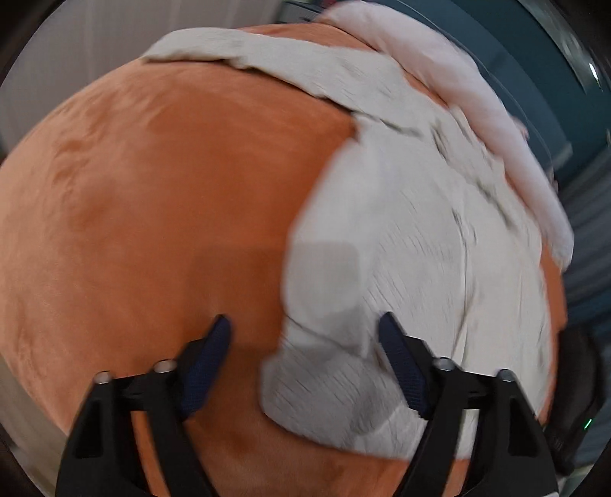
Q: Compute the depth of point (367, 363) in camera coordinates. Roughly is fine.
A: 12 cm.
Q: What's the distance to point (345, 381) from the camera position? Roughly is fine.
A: 11 cm.
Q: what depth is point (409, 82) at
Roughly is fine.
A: 48 cm.
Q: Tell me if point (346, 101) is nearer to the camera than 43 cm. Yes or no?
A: Yes.
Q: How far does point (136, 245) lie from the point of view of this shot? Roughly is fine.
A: 9 cm.
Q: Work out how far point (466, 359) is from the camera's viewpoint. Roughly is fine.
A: 16 cm.
